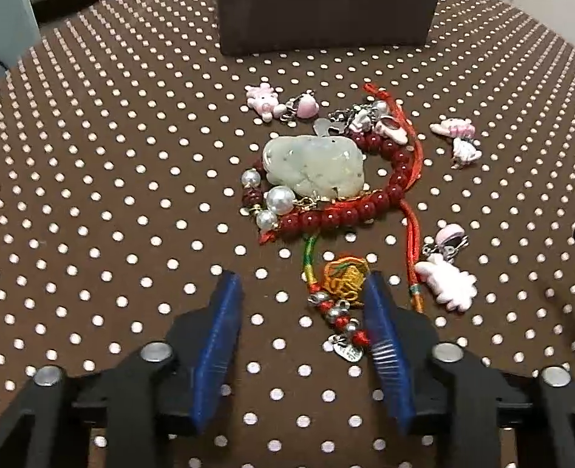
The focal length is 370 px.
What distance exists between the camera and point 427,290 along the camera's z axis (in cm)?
13.0

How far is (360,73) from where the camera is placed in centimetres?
19.6

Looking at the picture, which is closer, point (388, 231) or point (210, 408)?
point (210, 408)

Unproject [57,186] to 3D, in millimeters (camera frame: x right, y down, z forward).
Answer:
(-104, -18, 145)

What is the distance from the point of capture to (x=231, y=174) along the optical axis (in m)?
0.154

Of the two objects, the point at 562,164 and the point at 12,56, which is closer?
the point at 562,164

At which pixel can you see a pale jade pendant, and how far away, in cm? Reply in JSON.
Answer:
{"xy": [314, 167], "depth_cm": 14.4}

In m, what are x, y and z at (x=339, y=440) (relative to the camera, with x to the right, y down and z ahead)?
(0.015, 0.064, 0.103)

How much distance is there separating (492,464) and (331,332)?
0.078 metres

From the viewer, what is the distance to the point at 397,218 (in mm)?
147

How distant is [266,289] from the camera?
0.129 meters

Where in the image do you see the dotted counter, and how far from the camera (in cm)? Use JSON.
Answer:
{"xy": [88, 191], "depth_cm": 14.5}

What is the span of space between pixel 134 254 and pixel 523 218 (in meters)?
0.167

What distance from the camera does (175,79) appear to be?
18.5 cm

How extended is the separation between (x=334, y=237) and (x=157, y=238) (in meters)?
0.067

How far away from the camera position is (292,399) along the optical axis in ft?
0.359

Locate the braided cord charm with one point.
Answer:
(341, 282)

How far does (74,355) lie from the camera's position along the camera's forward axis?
111 mm

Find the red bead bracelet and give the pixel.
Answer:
(364, 203)

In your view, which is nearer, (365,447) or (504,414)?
(504,414)

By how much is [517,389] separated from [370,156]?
0.122m
